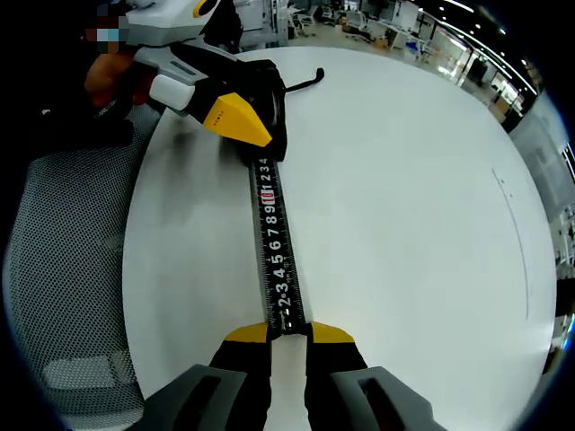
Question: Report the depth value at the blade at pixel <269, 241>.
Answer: ~12.9 centimeters

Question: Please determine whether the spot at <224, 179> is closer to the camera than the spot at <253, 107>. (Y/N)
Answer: N

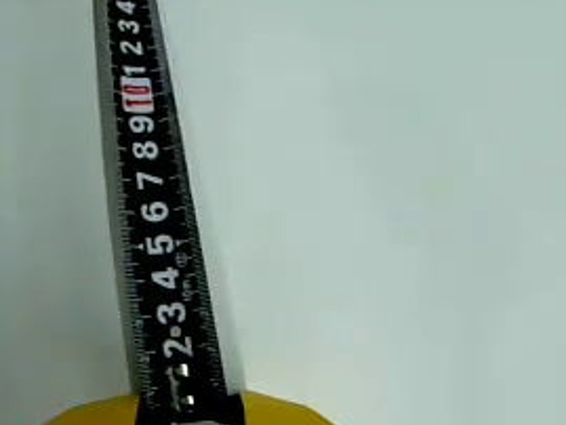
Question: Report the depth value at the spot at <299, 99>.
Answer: ~16.2 centimeters

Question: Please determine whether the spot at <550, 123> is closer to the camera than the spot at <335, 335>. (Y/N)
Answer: N

